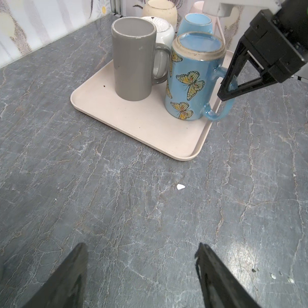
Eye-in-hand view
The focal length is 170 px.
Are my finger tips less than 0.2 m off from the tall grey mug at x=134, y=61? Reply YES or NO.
NO.
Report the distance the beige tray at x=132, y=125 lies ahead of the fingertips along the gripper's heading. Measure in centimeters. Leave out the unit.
24.8
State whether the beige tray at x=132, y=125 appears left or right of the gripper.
left
